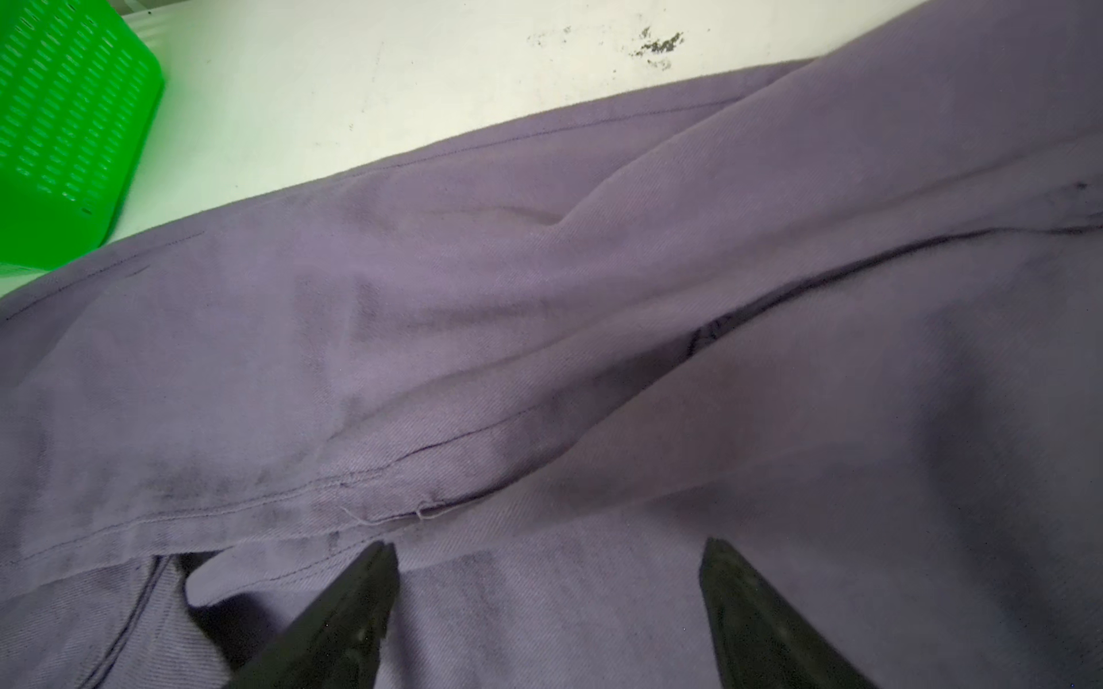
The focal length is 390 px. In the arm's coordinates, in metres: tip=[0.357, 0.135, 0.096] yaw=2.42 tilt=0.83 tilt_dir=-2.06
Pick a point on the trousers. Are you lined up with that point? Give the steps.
Trousers: at (596, 334)
Going straight down, the gripper lands at: (593, 530)
Error right in the image ≈ 0.007 m
Error up in the image ≈ 0.074 m
Image right, in the arm's axes = (cos(yaw), sin(yaw)) = (cos(2.42), sin(2.42)) = (-0.751, 0.661)
Image up, in the arm's axes = (-sin(yaw), cos(yaw)) = (-0.661, -0.751)
Move = error right * image right + error up * image up = 0.007 * (-0.751, 0.661) + 0.074 * (-0.661, -0.751) = (-0.054, -0.051) m
Goal = tip + move = (0.357, 0.135) + (-0.054, -0.051) = (0.303, 0.084) m
Distance to move = sqrt((-0.054)^2 + (-0.051)^2) = 0.074 m
Lined up (within 0.02 m)? 0.074 >= 0.02, so no
